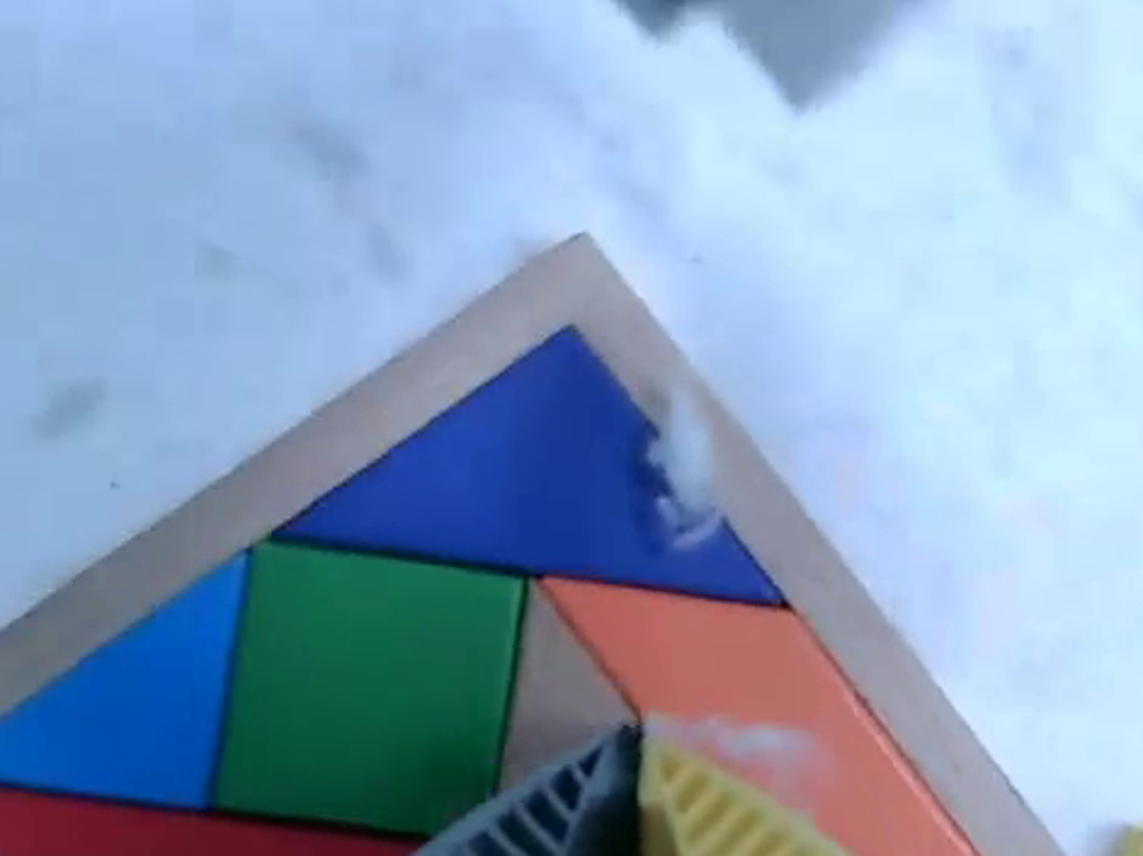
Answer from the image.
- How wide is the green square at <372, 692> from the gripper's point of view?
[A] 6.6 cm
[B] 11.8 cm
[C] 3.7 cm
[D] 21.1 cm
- C
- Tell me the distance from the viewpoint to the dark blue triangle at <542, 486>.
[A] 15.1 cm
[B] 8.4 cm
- A
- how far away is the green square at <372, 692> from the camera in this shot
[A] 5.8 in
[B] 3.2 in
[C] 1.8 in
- A
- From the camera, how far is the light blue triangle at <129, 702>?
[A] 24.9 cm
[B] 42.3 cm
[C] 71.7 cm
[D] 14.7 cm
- D
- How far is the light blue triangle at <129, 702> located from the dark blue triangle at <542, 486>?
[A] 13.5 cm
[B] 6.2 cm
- B
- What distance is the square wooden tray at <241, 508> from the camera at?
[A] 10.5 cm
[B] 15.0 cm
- B
